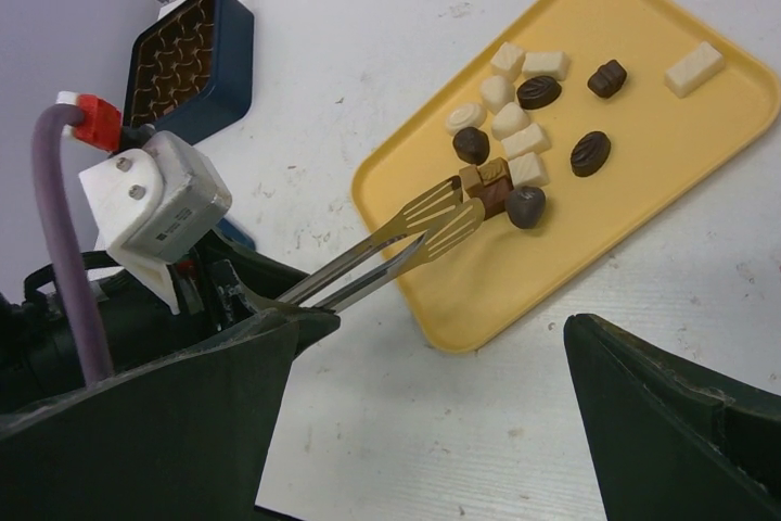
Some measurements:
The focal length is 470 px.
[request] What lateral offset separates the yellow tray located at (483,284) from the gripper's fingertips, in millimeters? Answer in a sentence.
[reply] The left/right gap between the gripper fingers and the yellow tray located at (483,284) measures 40 mm to the right.
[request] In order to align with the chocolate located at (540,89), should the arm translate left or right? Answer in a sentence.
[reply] Relative to the gripper, the chocolate located at (540,89) is on the right.
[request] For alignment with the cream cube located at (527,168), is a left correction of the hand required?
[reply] no
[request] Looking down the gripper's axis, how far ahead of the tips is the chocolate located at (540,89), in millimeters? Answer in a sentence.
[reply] Depth-wise, along the approach, the chocolate located at (540,89) lies in front of the fingers by 273 mm.
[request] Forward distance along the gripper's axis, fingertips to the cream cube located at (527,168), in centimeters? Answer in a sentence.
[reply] The gripper's remaining advance to be level with the cream cube located at (527,168) is 21.1 cm.
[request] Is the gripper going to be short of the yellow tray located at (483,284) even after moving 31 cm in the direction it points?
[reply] no
